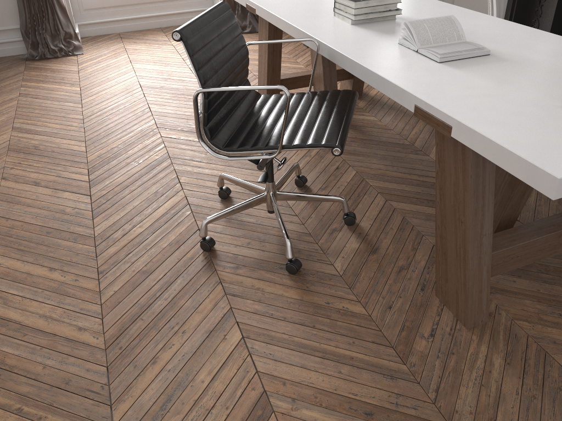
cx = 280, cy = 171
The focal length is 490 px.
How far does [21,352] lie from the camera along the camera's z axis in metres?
1.63

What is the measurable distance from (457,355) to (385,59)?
1.06m

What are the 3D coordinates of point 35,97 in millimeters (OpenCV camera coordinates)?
(-1843, -552, 3649)

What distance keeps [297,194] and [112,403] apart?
1.06 meters

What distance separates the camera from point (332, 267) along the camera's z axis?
1.94m

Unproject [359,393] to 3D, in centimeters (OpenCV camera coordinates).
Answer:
(24, 67, 146)

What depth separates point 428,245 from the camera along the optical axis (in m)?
2.03

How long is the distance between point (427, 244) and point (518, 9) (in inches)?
86.5

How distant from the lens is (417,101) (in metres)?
1.50

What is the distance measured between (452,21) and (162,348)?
5.37 feet

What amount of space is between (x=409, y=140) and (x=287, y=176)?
95 cm

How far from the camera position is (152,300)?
1814 millimetres

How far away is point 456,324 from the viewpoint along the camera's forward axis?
5.48 feet

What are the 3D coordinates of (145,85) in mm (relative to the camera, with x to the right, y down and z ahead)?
(-1061, -675, 3806)

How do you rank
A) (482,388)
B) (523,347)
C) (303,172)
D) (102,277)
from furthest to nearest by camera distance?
(303,172)
(102,277)
(523,347)
(482,388)

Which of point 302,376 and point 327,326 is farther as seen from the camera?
point 327,326

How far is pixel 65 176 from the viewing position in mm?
2629

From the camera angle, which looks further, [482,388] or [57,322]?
[57,322]

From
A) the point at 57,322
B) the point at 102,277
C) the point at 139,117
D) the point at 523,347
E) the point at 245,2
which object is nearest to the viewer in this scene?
the point at 523,347

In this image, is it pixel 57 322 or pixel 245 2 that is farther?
pixel 245 2

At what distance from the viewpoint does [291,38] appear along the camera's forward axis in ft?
15.8

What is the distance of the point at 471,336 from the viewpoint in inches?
63.9

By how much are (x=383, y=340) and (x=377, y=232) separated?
587 millimetres
